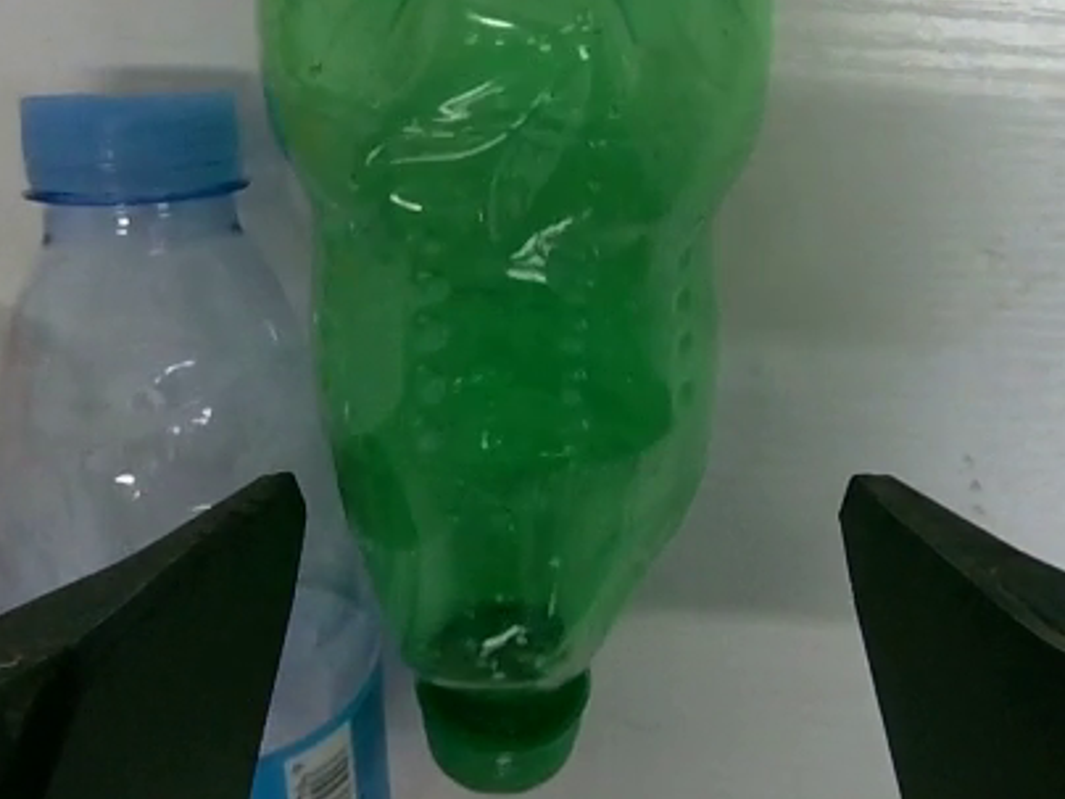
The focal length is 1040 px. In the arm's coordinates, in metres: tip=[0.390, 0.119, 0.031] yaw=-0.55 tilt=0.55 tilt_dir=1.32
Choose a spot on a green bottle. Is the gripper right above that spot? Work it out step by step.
Green bottle: at (496, 420)
Spot straight below the gripper: (614, 384)
Error right in the picture ≈ -0.008 m
Error up in the picture ≈ 0.016 m (measured in the arm's xy plane; from this camera angle, the point appears below the landing spot)
Picture right, in the arm's axes = (cos(yaw), sin(yaw)) = (cos(-0.55), sin(-0.55)) = (0.853, -0.523)
Picture up, in the arm's axes = (-sin(yaw), cos(yaw)) = (0.523, 0.853)
Move = error right · picture right + error up · picture up = -0.008 · (0.853, -0.523) + 0.016 · (0.523, 0.853) = (0.002, 0.018) m
Goal = tip + move = (0.390, 0.119) + (0.002, 0.018) = (0.392, 0.137) m
Distance to move = √(0.002² + 0.018²) = 0.018 m
Lined up (within 0.02 m)? 0.018 < 0.02, so yes
